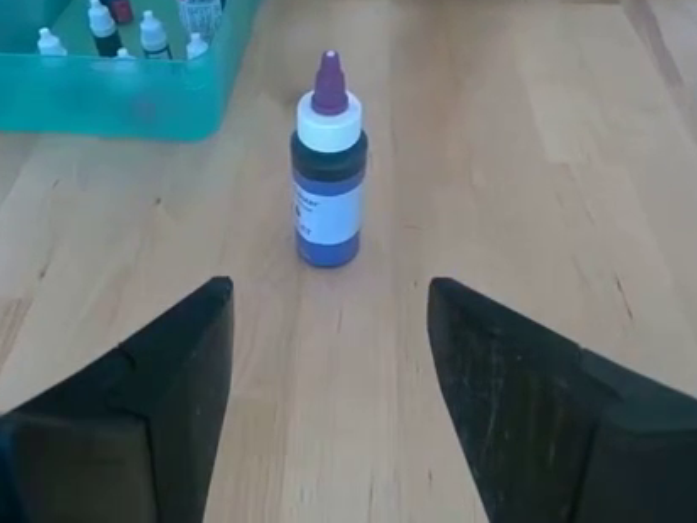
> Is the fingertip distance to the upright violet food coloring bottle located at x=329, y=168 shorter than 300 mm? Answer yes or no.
yes
